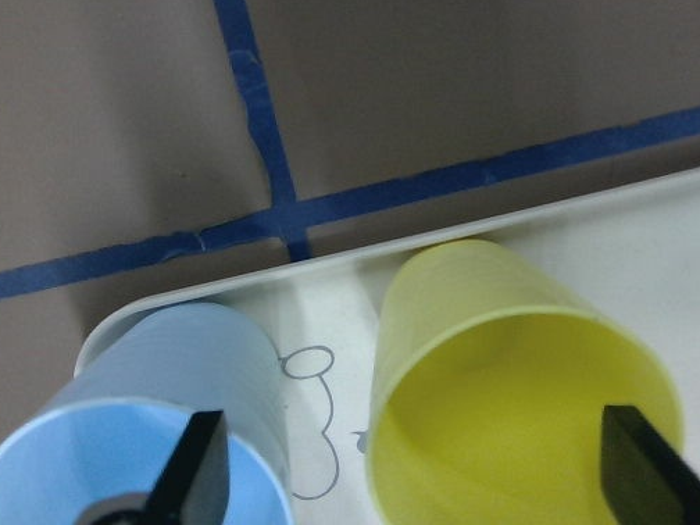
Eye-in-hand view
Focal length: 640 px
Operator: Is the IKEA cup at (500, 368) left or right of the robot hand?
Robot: right
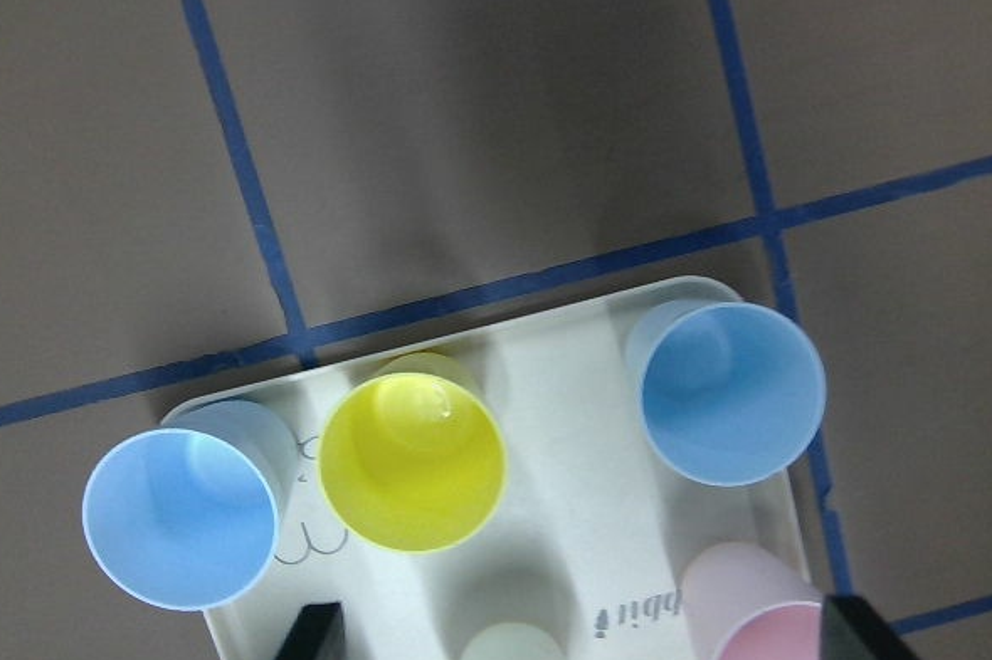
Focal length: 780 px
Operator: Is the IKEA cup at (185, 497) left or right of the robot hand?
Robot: left
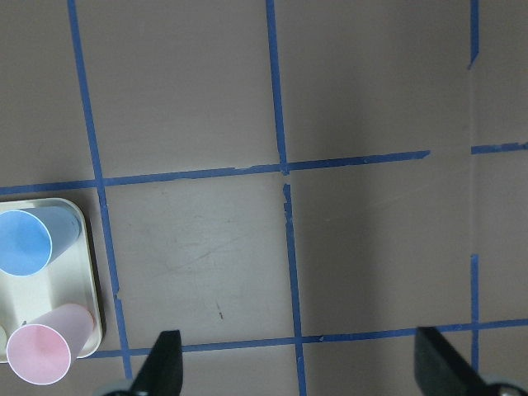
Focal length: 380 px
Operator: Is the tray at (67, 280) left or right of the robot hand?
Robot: left
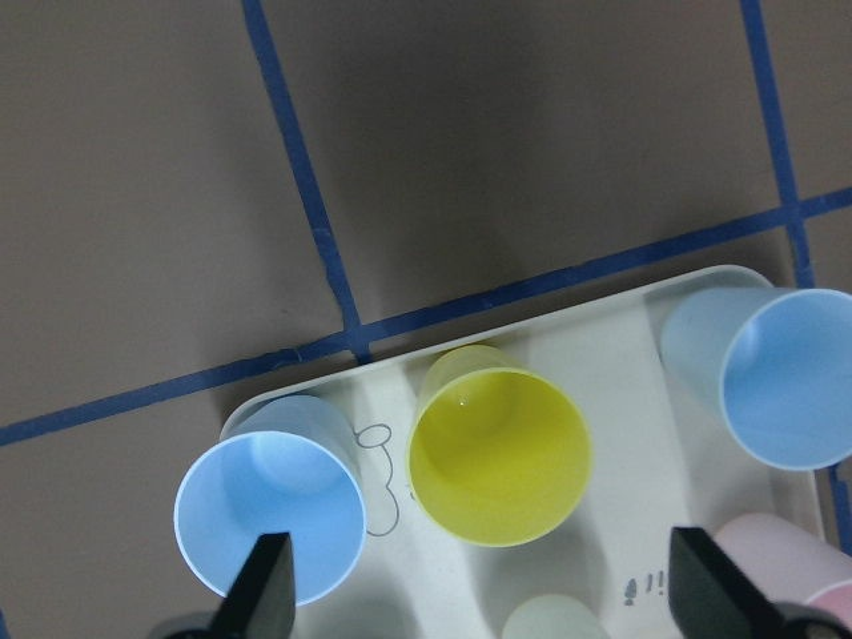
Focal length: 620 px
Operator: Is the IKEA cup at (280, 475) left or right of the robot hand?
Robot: left
